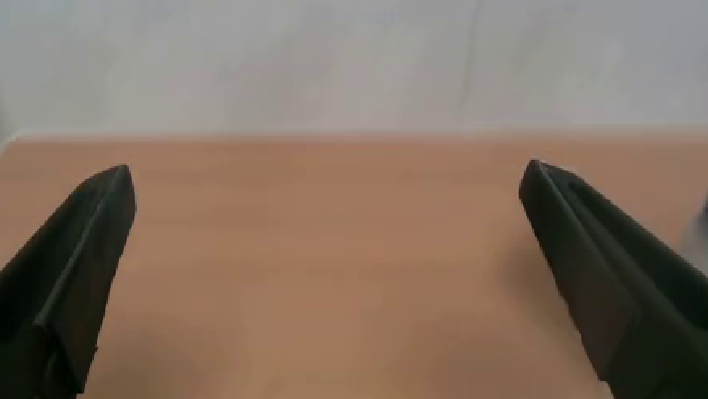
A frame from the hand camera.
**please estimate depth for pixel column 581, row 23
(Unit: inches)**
34.1 in.

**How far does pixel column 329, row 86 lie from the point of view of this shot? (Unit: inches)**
35.1 in.

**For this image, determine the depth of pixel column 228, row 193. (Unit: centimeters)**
76.9 cm.

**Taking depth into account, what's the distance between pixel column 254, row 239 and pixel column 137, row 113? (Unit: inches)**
15.0 in.

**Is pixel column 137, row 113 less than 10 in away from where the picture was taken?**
No.

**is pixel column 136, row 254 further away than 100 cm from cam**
No.

